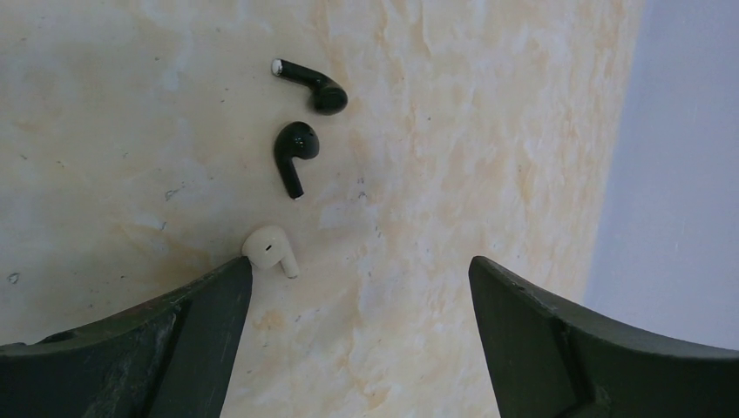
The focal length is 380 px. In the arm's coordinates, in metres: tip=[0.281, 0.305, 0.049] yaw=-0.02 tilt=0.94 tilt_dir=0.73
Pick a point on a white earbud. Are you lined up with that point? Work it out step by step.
White earbud: pixel (267, 250)
Where the gripper would land if lowered vertically: (308, 241)
Error right in the image ≈ -0.020 m
Error up in the image ≈ 0.002 m
Image right, in the arm's axes = (cos(yaw), sin(yaw)) = (cos(-0.02), sin(-0.02)) = (1.000, -0.020)
Image up, in the arm's axes = (-sin(yaw), cos(yaw)) = (0.020, 1.000)
Move = error right × image right + error up × image up = -0.020 × (1.000, -0.020) + 0.002 × (0.020, 1.000) = (-0.020, 0.002) m
Target = tip + move = (0.281, 0.305) + (-0.020, 0.002) = (0.261, 0.307) m
Distance to move = √((-0.020)² + 0.002²) = 0.02010 m
Lined up (within 0.02 m)? 0.02010 ≥ 0.02, so no
